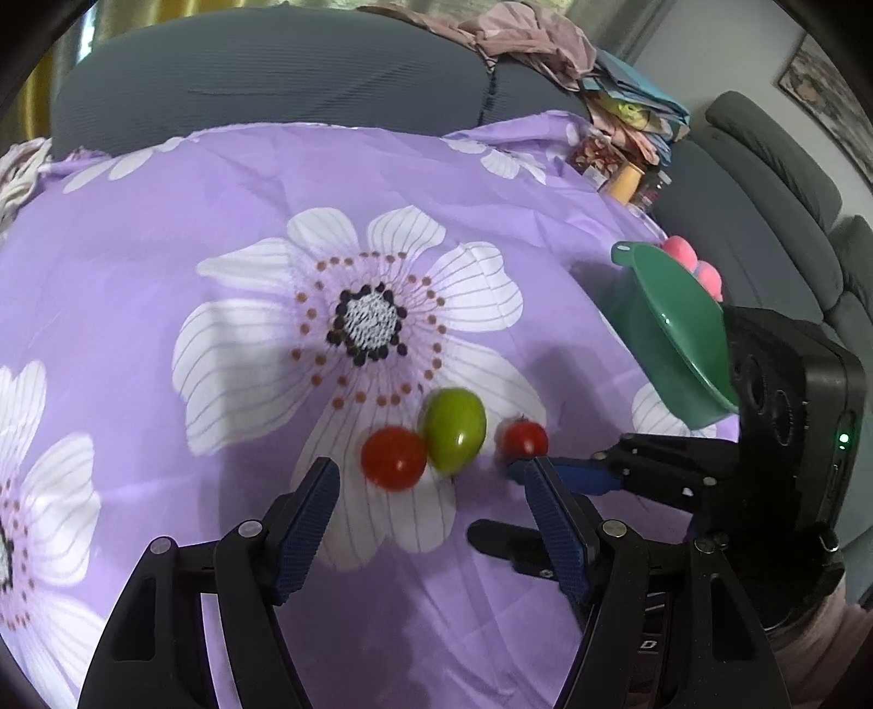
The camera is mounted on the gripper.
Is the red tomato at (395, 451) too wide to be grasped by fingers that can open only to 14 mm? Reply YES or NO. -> YES
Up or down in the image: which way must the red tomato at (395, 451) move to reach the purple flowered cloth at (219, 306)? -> up
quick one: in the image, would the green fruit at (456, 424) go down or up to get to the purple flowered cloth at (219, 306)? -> up
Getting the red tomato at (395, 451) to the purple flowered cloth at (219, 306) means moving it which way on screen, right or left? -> left
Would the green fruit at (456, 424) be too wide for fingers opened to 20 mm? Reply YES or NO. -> YES
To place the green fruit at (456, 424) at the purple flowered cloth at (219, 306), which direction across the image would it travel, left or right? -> left
